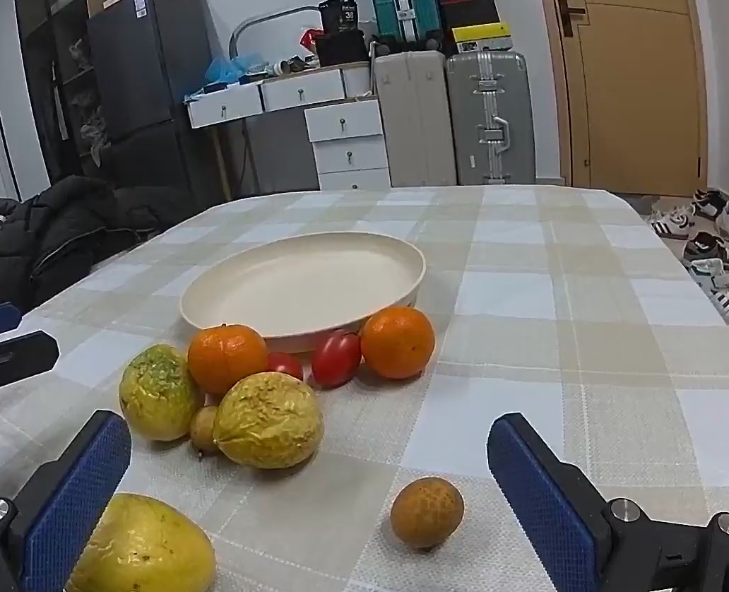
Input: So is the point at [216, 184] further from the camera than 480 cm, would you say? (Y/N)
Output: N
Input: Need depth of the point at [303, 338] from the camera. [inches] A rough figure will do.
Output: about 10 in
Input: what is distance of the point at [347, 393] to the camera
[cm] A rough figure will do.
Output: about 24 cm
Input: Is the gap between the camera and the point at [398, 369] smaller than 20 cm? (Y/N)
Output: N
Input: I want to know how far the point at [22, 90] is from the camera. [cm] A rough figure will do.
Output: about 215 cm
